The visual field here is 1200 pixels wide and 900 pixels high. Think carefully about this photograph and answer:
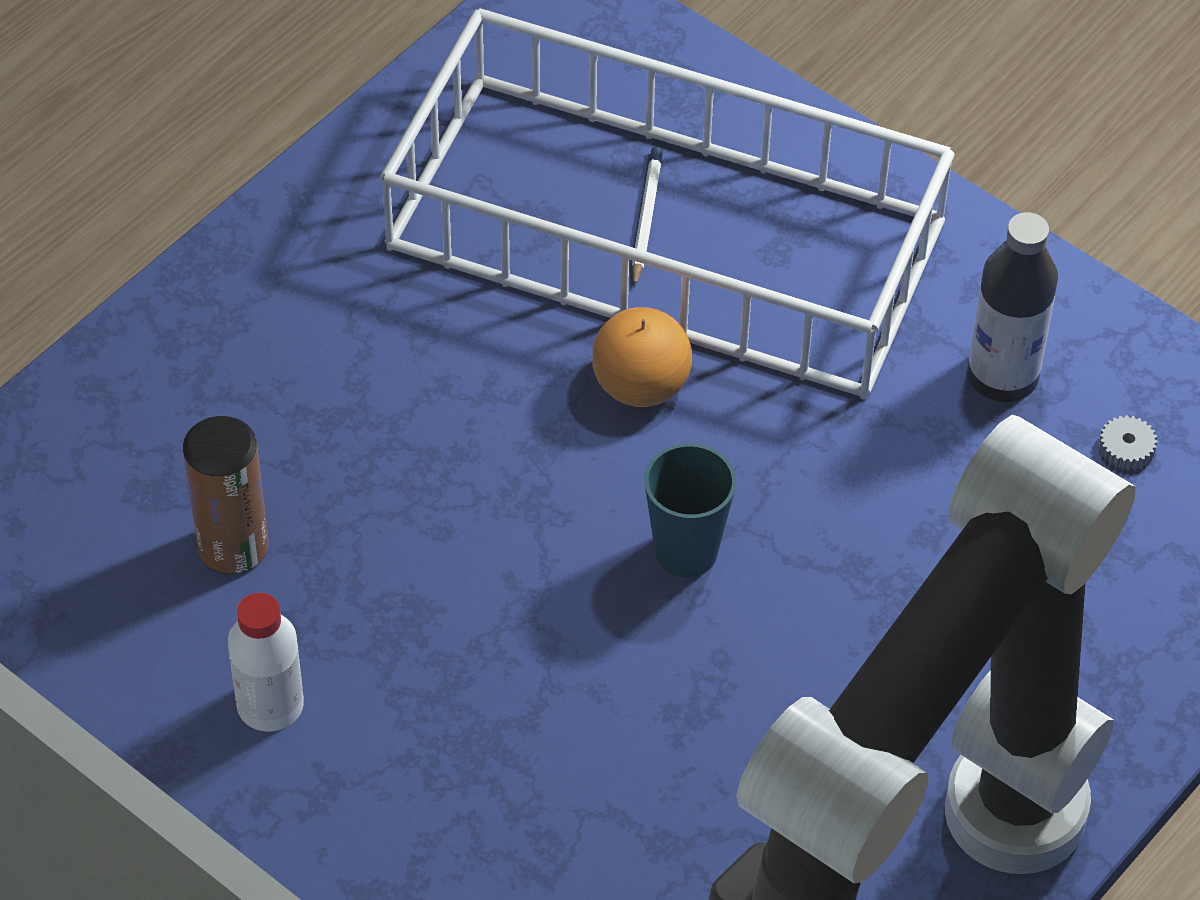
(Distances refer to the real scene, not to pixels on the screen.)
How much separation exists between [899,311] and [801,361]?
0.327ft

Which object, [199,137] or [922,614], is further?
[199,137]

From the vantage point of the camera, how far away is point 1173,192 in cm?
388.5

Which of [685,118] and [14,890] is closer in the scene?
[14,890]

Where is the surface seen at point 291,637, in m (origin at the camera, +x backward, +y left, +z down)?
(-2.399, 0.217, 0.132)

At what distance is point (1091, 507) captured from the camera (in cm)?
198.9

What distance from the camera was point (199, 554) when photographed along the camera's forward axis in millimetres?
2541

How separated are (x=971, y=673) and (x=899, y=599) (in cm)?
54.1

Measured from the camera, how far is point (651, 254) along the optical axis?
2609 mm

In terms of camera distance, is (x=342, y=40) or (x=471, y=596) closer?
(x=471, y=596)

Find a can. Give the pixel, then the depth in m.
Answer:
(226,494), 2.452 m

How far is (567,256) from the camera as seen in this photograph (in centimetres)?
264.6

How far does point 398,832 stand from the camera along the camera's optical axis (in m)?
2.412

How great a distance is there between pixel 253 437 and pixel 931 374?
0.550 metres

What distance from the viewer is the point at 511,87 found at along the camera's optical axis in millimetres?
2814

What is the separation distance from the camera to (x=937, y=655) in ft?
6.490

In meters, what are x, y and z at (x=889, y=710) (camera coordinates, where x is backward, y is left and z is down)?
(-1.967, -0.167, 0.150)

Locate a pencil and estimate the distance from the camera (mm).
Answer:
(647, 208), 2741 mm

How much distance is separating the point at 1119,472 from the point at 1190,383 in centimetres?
10.6
